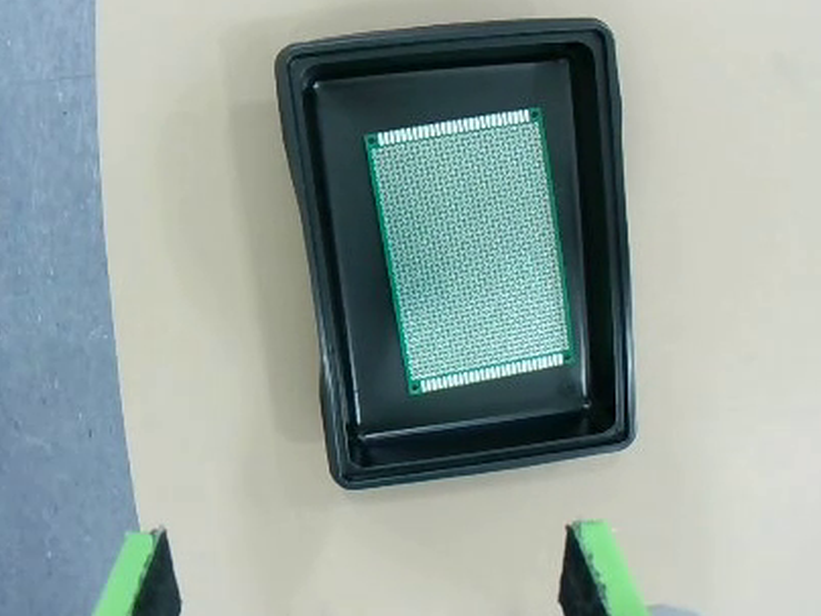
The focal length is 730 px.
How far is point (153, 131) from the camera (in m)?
0.310
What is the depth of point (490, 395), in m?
0.340
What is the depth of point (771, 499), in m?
0.365
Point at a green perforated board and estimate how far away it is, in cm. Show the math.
Pixel: (460, 186)
Edge pixels: (452, 121), (496, 377)
Apparent span = √((496 - 452)² + (377 - 121)²) = 260 px
Physical span ≈ 11.9 cm
Distance = focal length · physical span / apparent span = 730 · 11.9 / 260 = 33.4 cm
